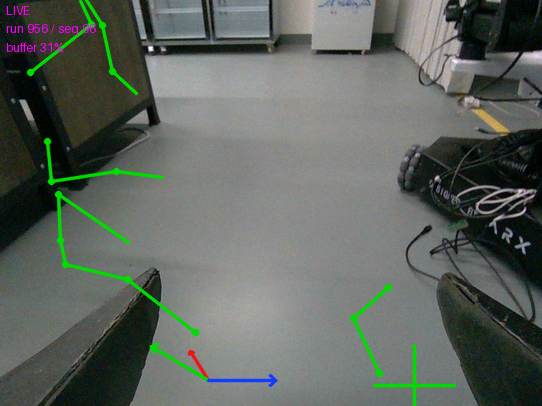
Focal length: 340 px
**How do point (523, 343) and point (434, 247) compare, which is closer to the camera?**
Looks like point (523, 343).

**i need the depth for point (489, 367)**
I'd estimate 7.9 centimeters.

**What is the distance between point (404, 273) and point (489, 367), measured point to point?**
Looks like 77.5 centimeters.

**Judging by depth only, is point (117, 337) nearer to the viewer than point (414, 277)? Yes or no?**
Yes.

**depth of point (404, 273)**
Roughly 79.8 centimeters.

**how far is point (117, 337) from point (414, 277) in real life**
That's roughly 81.1 centimeters.

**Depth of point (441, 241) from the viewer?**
90.1 centimeters.

